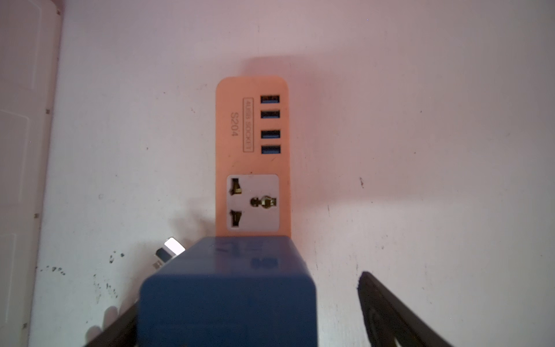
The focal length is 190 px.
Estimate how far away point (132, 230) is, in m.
0.15
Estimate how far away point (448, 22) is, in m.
0.16
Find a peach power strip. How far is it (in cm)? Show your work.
Location: (252, 135)
Endpoints: (216, 156), (289, 156)
Span in the image = 289 - 216 = 73 px
Actual span: about 4.4 cm
Depth = focal length * actual span / span in the image = 190 * 4.4 / 73 = 11.5 cm
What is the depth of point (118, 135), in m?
0.16
